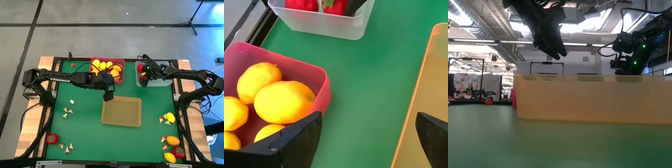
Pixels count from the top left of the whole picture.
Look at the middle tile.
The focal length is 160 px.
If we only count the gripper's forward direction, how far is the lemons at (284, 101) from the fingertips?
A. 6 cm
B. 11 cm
B
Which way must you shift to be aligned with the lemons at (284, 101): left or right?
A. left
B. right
A
